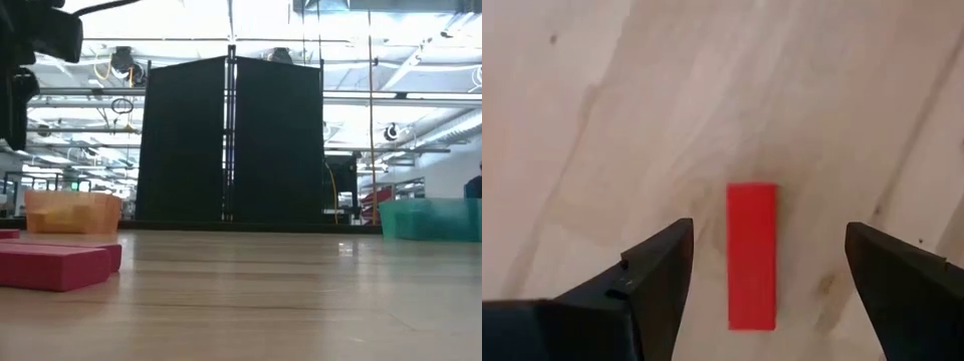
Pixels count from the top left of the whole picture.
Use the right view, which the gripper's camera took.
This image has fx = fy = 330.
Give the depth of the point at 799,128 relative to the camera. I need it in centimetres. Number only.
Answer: 20.4
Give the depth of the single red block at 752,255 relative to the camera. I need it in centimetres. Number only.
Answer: 19.8
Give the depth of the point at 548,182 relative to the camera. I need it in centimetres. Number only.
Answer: 22.0
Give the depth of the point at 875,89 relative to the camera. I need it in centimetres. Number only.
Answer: 19.9
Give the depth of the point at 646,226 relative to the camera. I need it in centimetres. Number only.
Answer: 21.7
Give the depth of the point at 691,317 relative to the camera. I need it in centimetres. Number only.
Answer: 22.0
